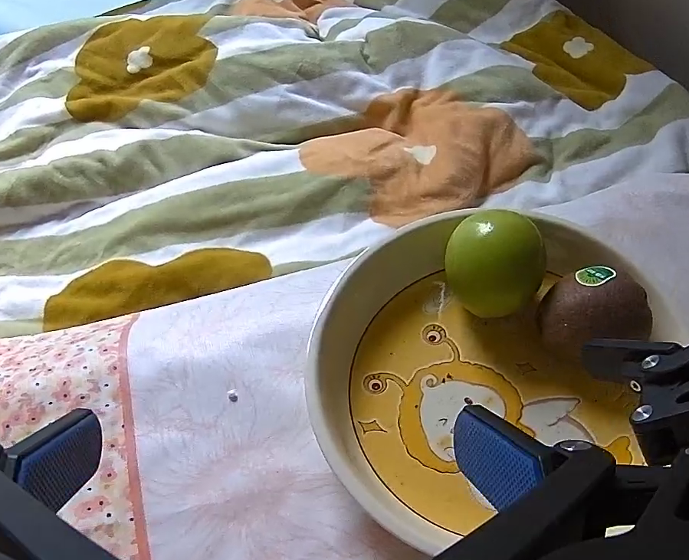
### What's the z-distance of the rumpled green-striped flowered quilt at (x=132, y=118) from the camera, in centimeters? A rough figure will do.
76 centimeters.

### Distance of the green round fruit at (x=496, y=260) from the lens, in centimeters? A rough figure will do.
28 centimeters.

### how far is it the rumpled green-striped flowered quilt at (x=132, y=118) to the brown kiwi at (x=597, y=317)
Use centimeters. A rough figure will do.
70 centimeters.

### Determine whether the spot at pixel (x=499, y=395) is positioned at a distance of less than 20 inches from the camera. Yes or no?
Yes.

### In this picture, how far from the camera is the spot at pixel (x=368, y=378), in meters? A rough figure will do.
0.29 meters.

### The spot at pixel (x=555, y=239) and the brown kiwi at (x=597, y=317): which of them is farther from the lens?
The spot at pixel (x=555, y=239).

